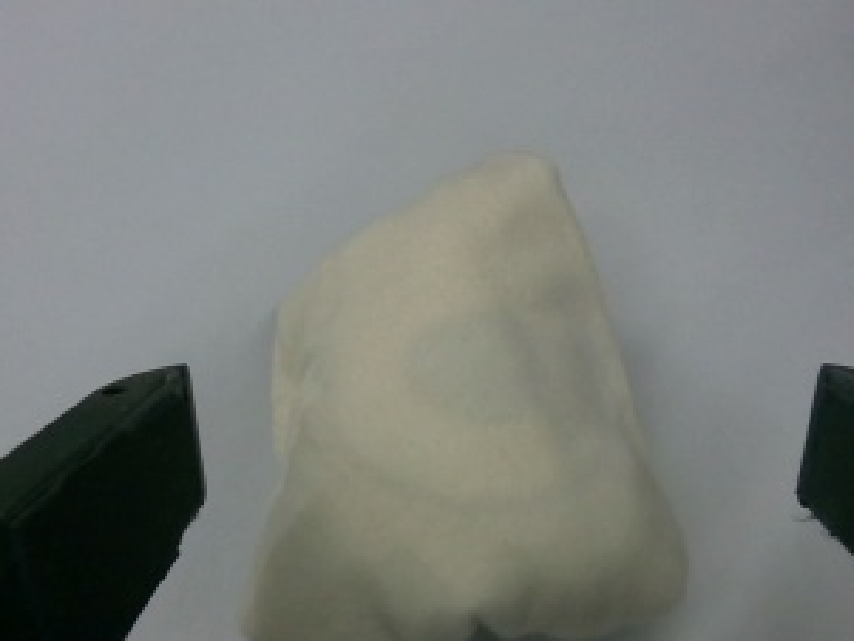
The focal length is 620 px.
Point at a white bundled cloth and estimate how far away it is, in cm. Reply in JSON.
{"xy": [469, 511], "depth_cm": 9.1}
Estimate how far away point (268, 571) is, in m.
0.10
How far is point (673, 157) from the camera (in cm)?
18.9
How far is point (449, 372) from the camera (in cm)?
10.1
